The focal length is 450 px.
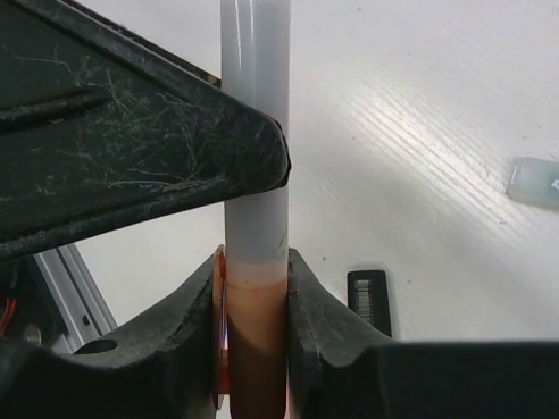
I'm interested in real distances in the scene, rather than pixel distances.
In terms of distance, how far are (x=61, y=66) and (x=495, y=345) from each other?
0.076 m

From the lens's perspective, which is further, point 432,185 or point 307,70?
point 307,70

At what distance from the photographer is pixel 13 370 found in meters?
0.035

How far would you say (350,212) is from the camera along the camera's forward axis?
0.293 meters

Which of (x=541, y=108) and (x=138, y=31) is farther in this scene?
(x=138, y=31)

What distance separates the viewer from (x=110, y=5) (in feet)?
1.465

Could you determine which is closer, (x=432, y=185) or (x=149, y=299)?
(x=432, y=185)

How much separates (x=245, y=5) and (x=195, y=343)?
6.7cm

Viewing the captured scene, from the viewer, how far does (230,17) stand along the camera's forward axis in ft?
0.279

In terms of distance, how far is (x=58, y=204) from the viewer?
0.080 m

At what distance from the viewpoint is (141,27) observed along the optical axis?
41.8 cm

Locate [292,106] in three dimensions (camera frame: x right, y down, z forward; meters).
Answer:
(0.009, -0.075, 0.325)

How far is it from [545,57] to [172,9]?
1.001 ft

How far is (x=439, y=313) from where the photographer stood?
259 millimetres

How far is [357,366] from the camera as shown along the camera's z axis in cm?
4.1

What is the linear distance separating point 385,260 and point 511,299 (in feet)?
0.233

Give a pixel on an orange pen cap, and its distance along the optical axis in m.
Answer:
[255, 358], 0.105 m

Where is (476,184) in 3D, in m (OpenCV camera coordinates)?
(0.113, -0.014, 0.258)
